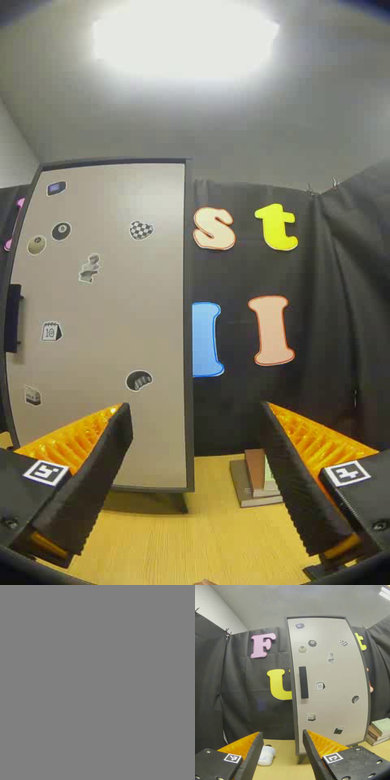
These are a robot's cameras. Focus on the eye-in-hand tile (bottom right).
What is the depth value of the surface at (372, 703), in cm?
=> 94.3 centimetres
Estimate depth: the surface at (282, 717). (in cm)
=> 87.5 centimetres
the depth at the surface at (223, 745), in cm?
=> 70.3 centimetres
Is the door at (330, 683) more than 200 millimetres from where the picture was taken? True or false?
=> true
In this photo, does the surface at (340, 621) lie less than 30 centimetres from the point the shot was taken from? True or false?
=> false
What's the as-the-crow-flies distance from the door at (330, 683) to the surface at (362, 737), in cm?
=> 35.3 centimetres
